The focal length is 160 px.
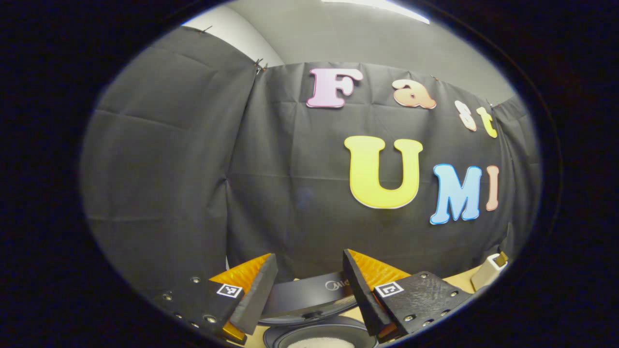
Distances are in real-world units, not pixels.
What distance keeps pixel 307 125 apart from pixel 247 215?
1.813 ft

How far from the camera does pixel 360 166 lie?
59.1 centimetres

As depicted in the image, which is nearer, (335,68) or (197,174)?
(197,174)

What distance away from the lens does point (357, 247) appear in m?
0.546

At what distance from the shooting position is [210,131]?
0.593 metres

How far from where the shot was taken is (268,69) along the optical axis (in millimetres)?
847

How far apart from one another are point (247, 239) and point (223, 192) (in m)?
0.285

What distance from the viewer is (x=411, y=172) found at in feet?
1.762

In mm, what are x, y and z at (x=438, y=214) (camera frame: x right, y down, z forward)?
(577, 203, 487)

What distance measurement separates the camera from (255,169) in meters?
0.686

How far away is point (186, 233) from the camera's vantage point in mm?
451

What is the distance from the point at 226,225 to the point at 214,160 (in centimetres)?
36.6

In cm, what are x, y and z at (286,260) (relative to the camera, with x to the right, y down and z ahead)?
(-10.5, 43.9, 59.5)

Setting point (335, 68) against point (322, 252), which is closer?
point (322, 252)

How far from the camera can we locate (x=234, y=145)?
0.741m

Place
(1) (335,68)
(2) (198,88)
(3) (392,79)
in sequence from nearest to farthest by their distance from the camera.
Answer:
(2) (198,88) → (3) (392,79) → (1) (335,68)

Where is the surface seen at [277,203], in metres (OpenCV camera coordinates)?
(-0.134, 0.140, 0.637)

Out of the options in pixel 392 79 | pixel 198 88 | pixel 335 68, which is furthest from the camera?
pixel 335 68

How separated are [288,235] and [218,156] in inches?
20.76

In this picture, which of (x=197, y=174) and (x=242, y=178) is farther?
(x=242, y=178)

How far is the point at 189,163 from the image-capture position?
0.502 metres

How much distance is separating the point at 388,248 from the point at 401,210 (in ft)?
0.638

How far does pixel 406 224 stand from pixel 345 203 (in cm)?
28.7
